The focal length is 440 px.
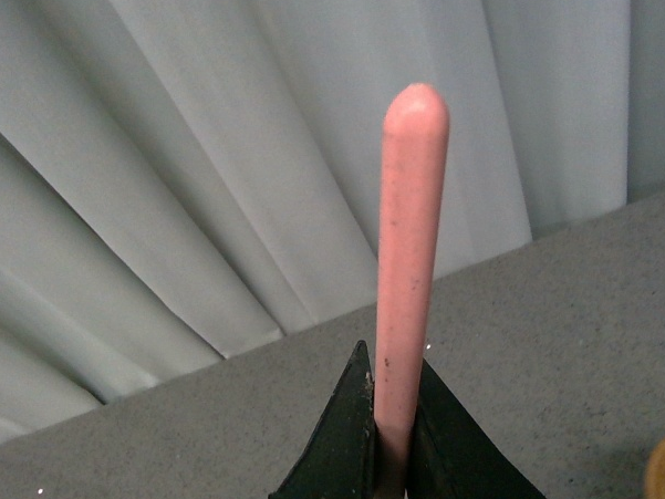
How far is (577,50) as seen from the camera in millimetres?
380

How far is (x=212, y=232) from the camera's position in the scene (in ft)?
1.49

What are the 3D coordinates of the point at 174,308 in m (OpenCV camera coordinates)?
(-0.168, 0.062, 0.467)

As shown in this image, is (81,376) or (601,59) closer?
(601,59)

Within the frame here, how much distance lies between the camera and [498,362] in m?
0.40

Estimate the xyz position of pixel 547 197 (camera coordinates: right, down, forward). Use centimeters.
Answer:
(24.7, -6.0, 50.3)

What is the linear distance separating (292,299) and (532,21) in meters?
0.36

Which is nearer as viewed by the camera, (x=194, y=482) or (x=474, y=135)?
(x=474, y=135)

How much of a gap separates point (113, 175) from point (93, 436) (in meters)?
0.36

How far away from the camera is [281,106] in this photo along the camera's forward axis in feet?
1.18

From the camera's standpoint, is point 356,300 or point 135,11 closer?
point 135,11

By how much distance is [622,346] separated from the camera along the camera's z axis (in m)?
0.37

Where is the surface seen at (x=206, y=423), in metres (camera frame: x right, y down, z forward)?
(-0.141, 0.194, 0.487)

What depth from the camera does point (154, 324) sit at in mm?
492

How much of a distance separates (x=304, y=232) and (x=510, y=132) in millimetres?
231

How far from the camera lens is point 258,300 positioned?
0.52 m

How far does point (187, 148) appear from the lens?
0.39 meters

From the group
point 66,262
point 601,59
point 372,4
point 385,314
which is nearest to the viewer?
point 385,314

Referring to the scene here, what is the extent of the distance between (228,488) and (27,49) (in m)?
0.41

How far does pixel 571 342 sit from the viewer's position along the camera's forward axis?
387 mm

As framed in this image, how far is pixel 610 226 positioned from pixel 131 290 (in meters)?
0.51

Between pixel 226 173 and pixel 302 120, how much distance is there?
3.12 inches

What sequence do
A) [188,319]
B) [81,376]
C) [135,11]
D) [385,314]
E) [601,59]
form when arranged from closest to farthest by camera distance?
[385,314], [135,11], [601,59], [188,319], [81,376]
